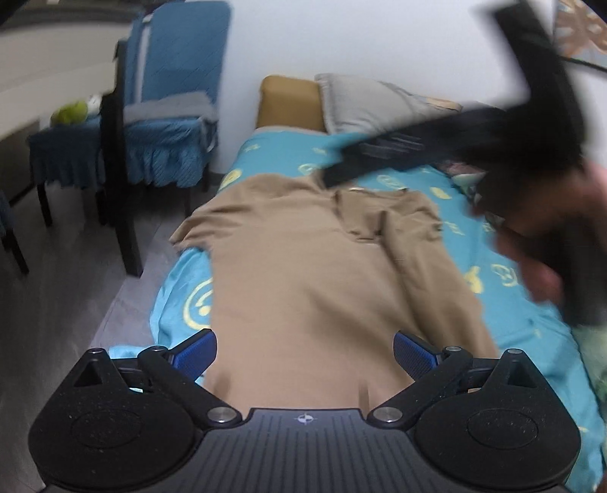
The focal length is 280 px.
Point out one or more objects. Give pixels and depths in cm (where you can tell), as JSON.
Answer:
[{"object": "tan shirt", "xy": [312, 273], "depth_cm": 34.0}, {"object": "tan headboard", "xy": [290, 102], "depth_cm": 96.0}, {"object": "green blanket", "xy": [592, 357]}, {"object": "blue bed sheet", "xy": [504, 303], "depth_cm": 41.4}, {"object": "grey pillow", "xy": [380, 102], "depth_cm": 92.5}]

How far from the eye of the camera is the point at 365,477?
4.0 cm

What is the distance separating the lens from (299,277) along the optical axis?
0.332 metres

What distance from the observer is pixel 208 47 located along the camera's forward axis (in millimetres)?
877

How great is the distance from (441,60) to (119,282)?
63.06 inches

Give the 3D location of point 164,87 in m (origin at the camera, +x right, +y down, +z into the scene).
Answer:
(-0.618, -0.772, 0.937)

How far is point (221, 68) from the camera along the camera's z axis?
0.955 metres

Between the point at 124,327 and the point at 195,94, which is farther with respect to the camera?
the point at 195,94

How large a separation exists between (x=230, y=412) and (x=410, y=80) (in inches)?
54.65

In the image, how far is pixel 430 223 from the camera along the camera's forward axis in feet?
1.542

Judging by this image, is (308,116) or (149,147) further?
(308,116)

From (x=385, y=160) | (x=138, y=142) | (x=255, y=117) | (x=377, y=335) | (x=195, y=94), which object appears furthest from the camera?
(x=255, y=117)

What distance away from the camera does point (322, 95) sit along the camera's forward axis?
951 mm

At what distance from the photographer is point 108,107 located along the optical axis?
1.481 feet

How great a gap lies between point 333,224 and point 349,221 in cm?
3.2

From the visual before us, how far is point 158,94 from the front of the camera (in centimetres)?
95.1

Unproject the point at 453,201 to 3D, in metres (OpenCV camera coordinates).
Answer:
(0.439, -0.185, 0.745)

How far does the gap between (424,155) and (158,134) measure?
0.886 meters
